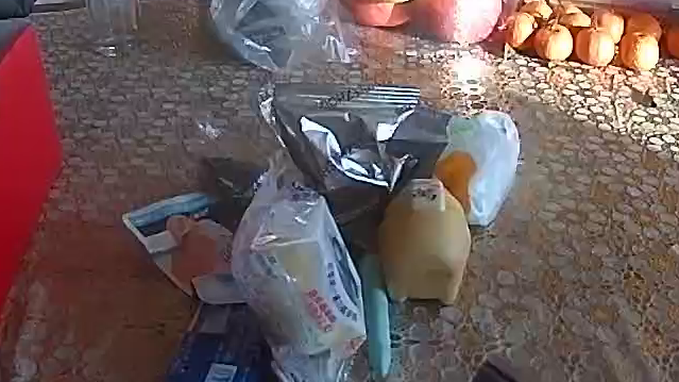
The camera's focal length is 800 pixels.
In a top-to-bottom list of what's in the photo, would the blue bar be placed after the silver pouch?

yes

If the photo were cut vertically halfway between the blue bar and the yellow bottle @ <426, 243>, would the yellow bottle @ <426, 243> be on the left or right piece?

right

From the viewpoint of someone looking back toward the camera, is the yellow bottle @ <426, 243> left of the blue bar?

yes

